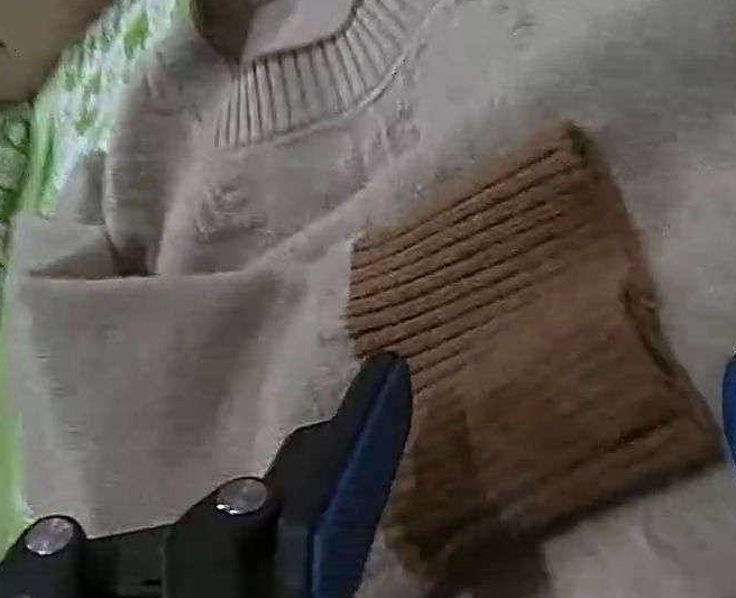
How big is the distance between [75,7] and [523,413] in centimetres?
47.9

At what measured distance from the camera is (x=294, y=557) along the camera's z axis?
0.080 meters

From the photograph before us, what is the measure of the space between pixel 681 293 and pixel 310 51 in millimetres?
134

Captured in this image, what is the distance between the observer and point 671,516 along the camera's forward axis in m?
0.099

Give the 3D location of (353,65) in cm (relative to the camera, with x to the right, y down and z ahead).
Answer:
(-0.6, -6.3, 18.2)

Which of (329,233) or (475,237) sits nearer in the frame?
(475,237)

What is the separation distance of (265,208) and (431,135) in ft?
0.202

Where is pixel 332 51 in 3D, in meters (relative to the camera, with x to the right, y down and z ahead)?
(-0.012, -0.069, 0.188)

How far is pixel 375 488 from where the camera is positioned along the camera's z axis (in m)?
0.100

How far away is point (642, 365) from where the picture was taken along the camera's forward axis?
0.104 meters

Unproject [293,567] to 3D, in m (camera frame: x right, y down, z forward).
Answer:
(-0.010, 0.032, 0.079)

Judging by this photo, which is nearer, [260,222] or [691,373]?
[691,373]

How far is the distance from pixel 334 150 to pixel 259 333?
5.3 centimetres

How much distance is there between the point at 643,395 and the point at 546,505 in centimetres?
2.5

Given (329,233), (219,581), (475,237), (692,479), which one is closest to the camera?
(219,581)

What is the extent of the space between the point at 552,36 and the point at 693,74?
0.036 m

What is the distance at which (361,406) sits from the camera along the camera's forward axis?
10.7cm

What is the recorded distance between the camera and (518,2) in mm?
148

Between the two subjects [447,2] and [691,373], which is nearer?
[691,373]

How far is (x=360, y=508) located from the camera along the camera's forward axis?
0.095 metres

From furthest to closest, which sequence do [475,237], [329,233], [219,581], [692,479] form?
[329,233]
[475,237]
[692,479]
[219,581]

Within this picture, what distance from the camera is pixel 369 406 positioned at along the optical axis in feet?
0.351

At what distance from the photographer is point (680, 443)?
0.098 m
